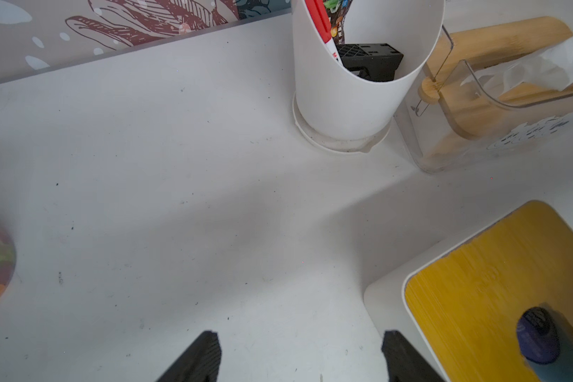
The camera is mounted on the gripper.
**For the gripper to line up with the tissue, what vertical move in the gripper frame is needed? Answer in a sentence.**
Seen from the wrist camera, the tissue sits off the gripper axis vertically, at 3.7 inches up.

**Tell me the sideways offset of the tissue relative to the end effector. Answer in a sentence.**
Seen from the wrist camera, the tissue is offset from the fingertips by 6.9 inches to the right.

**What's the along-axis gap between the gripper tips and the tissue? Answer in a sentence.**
Depth-wise, along the approach, the tissue lies in front of the fingers by 4.9 inches.

